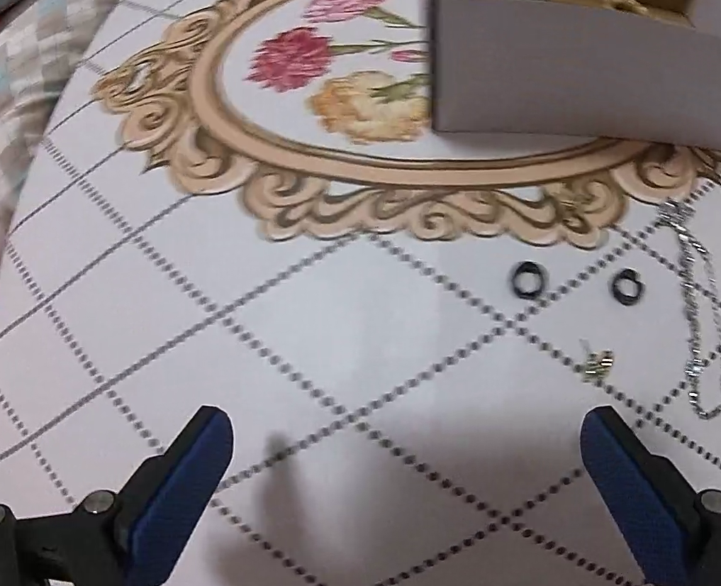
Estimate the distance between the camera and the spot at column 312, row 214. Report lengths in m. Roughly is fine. About 0.16 m.
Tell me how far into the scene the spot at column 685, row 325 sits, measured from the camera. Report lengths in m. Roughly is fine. About 0.13 m.
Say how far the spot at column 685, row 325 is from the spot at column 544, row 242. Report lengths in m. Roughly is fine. About 0.07 m.
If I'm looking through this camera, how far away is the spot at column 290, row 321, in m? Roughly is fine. About 0.15 m.
